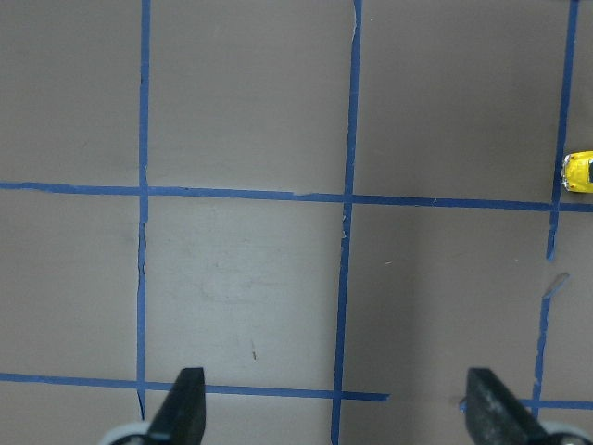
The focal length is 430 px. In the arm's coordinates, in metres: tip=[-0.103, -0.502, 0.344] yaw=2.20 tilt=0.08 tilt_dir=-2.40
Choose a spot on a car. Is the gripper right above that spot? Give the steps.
Car: pixel (577, 166)
Where the gripper would land: (314, 262)
Error right in the image ~ 0.291 m
Error up in the image ~ 0.105 m
Image right, in the arm's axes = (cos(yaw), sin(yaw)) = (cos(2.20), sin(2.20)) = (-0.589, 0.808)
Image up, in the arm's axes = (-sin(yaw), cos(yaw)) = (-0.808, -0.589)
Move = error right * image right + error up * image up = 0.291 * (-0.589, 0.808) + 0.105 * (-0.808, -0.589) = (-0.256, 0.173) m
New position = tip + move = (-0.103, -0.502) + (-0.256, 0.173) = (-0.359, -0.329) m
Length of the move = sqrt((-0.256)**2 + 0.173**2) = 0.309 m
Lined up (within 0.02 m)? 0.309 >= 0.02, so no
